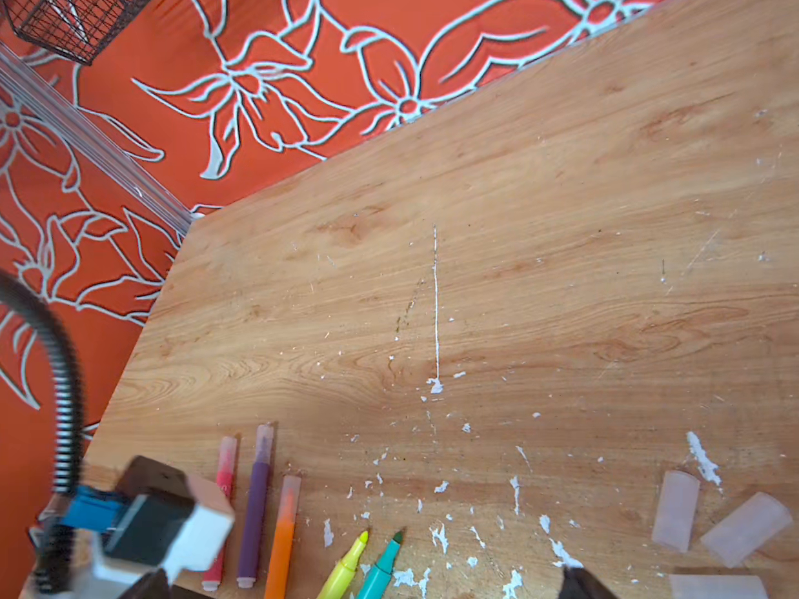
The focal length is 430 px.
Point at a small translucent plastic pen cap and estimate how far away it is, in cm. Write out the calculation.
Position in the image: (676, 518)
Opposite edges: (669, 547), (684, 472)
Span in pixels = √((684 − 669)² + (547 − 472)²) = 76 px
Real span ≈ 3.8 cm
Depth = focal length × real span / span in pixels = 430 × 3.8 / 76 = 21.5 cm
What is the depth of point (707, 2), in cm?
38.9
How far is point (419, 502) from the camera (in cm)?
31.8
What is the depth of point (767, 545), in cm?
21.0
